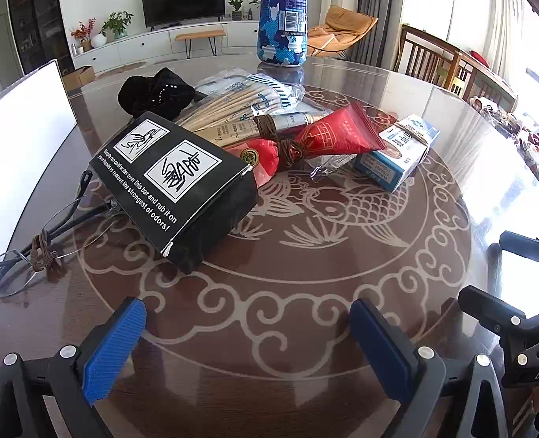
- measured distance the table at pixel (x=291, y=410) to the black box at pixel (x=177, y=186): 12cm.
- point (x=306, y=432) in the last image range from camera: 8cm.
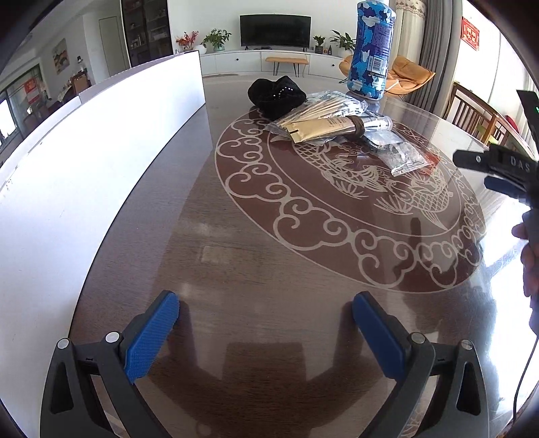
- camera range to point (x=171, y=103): 20cm.
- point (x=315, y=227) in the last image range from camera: 14cm.
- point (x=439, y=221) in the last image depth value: 15cm.
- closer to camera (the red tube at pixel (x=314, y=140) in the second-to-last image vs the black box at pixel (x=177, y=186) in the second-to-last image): The black box.
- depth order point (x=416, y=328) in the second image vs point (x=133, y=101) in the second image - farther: Point (x=133, y=101) in the second image.
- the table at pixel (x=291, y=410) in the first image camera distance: 8cm.
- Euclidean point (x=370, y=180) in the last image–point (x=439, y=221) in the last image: 8cm.
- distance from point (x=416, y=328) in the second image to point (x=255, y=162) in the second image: 19cm.
